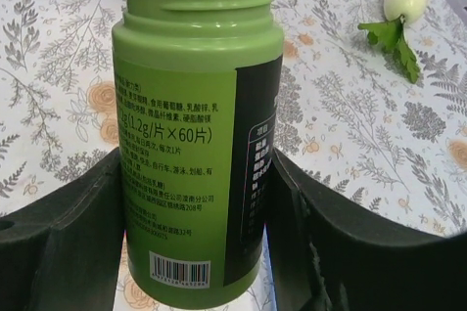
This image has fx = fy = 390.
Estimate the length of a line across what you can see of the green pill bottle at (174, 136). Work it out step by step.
Real size ≈ 4.4 cm
Endpoints: (119, 136), (272, 136)
Size in pixels = 272 - 119 = 153 px
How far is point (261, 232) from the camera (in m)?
0.126
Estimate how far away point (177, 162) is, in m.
0.102
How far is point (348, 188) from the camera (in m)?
0.400
